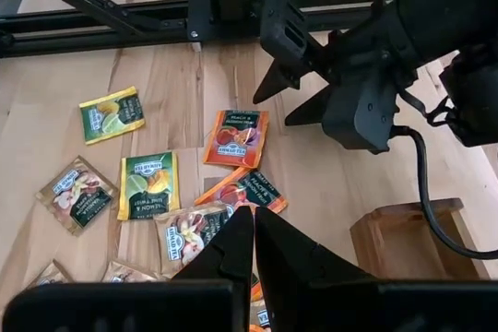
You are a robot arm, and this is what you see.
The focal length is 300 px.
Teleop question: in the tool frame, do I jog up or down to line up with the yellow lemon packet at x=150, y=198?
down

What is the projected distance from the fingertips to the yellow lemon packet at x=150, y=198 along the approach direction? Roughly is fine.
19 cm

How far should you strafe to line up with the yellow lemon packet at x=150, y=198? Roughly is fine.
left 10 cm

